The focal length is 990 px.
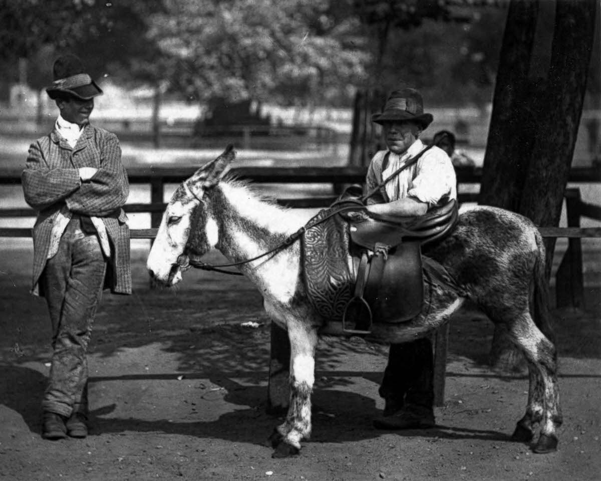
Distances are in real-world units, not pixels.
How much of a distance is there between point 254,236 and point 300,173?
635 centimetres

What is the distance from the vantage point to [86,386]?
657 cm

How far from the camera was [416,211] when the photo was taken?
5777 millimetres

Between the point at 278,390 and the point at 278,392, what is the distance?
2 cm

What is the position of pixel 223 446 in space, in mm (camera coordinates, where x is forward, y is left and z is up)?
(6160, 477, -1278)

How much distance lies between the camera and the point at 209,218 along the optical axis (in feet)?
19.1

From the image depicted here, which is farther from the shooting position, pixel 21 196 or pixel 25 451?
pixel 21 196

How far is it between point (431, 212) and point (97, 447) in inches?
98.7

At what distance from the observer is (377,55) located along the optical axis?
27438mm

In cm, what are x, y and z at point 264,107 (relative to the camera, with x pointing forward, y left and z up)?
(4362, 157, 582)

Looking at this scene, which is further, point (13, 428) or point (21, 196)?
point (21, 196)

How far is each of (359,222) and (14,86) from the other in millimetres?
47902

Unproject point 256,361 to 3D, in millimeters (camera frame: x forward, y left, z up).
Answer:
(8242, 364, -999)

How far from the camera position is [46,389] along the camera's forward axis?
638cm

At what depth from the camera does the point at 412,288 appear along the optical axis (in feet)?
18.8

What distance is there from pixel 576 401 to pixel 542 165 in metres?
2.16

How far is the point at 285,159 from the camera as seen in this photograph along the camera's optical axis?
3048 centimetres

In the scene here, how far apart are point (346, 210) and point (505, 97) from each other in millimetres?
4049

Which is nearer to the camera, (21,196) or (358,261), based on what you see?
(358,261)

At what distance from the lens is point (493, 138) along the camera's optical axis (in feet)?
31.1

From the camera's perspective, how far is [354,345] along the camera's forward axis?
857 centimetres

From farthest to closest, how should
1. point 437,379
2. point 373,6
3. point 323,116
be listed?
point 323,116 → point 373,6 → point 437,379

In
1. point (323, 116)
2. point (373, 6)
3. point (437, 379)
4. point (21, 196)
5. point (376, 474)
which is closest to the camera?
point (376, 474)
